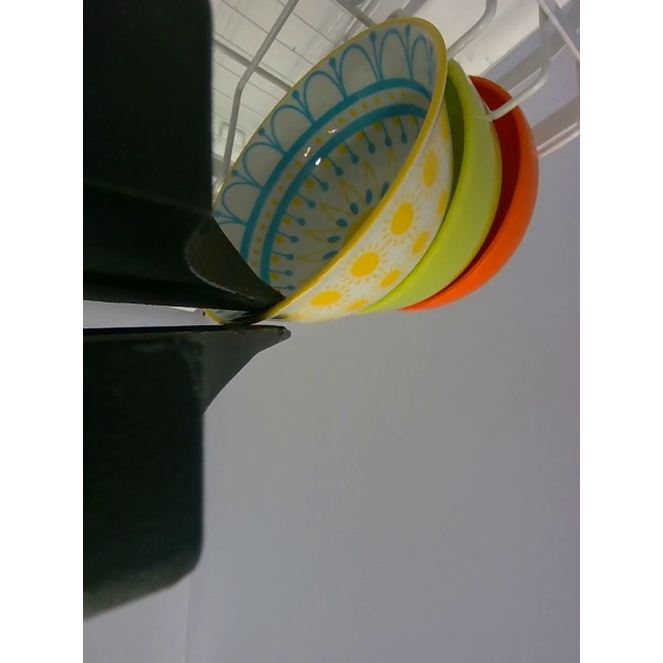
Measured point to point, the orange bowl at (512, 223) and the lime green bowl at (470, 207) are 3.1 cm apart.
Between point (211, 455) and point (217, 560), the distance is 21.2 cm.
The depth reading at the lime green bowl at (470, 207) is 14.2 cm.
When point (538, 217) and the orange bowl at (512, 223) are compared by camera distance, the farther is point (538, 217).
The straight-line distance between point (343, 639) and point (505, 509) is 29.7 cm.
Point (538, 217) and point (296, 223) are 28.2 cm apart.
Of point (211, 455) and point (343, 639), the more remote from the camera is point (211, 455).
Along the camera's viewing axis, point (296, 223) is 19.5 cm out.
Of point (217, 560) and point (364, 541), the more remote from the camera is point (217, 560).
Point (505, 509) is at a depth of 35.3 cm.
